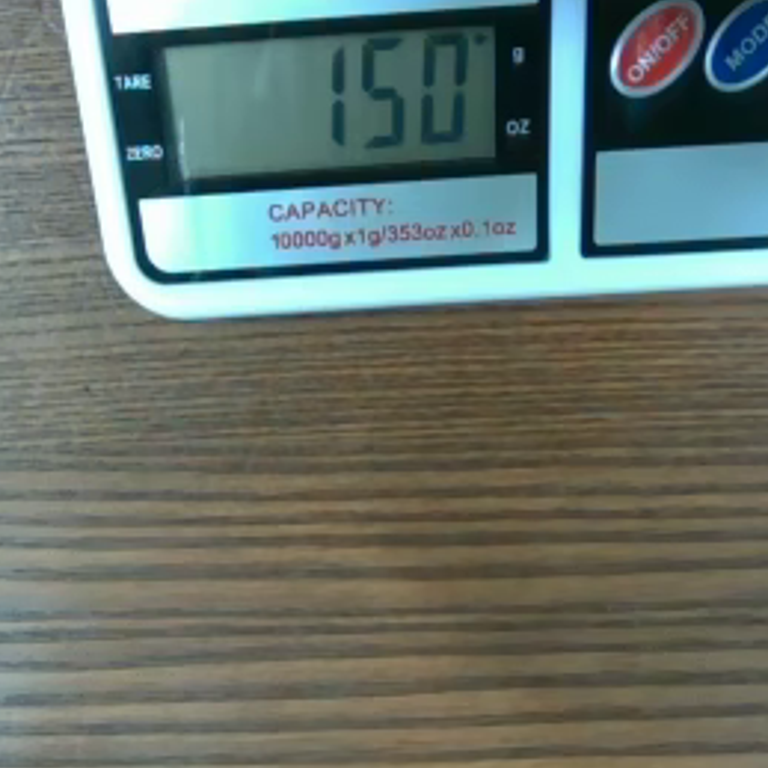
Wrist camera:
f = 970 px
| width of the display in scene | 2.0 cm |
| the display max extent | 5.0 cm |
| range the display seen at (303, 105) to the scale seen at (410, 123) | 1.7 cm |
